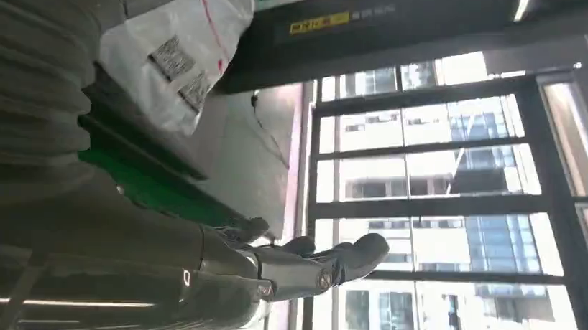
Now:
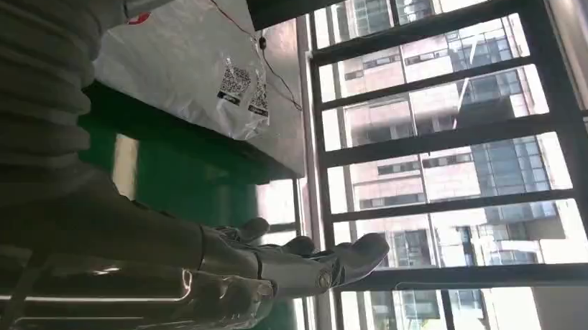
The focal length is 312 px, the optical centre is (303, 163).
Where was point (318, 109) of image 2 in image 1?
[314, 159]
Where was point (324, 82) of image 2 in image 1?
[324, 133]
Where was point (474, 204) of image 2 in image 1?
[463, 276]
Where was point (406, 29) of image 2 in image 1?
[408, 94]
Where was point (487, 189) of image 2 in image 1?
[477, 258]
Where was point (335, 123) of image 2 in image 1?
[330, 174]
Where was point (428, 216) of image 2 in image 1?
[415, 282]
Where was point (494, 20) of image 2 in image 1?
[492, 98]
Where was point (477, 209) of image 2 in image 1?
[466, 282]
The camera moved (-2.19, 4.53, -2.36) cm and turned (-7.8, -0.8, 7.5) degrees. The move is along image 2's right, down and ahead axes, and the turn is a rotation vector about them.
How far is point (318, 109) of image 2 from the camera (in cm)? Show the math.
In image 1: (314, 159)
Lens distortion: small
Corrected for the turn = (314, 159) rotated by (7.8, 0.8, -7.5) degrees = (315, 115)
Disparity in y = 115 - 109 = 6 px, too small to triangulate
Depth by eye ≈ 334.9 cm
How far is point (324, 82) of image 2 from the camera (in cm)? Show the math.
In image 1: (324, 133)
Lens distortion: small
Corrected for the turn = (324, 133) rotated by (7.8, 0.8, -7.5) degrees = (322, 86)
Disparity in y = 86 - 82 = 4 px, too small to triangulate
Depth by eye ≈ 346.1 cm
